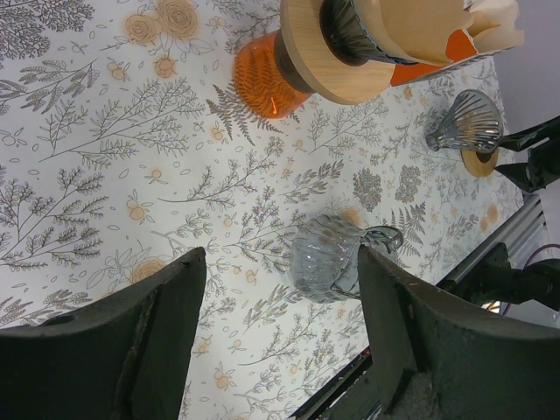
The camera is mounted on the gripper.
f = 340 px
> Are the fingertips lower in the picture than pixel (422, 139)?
yes
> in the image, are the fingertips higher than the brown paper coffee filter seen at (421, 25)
no
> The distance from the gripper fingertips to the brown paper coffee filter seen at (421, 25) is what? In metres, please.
~0.194 m
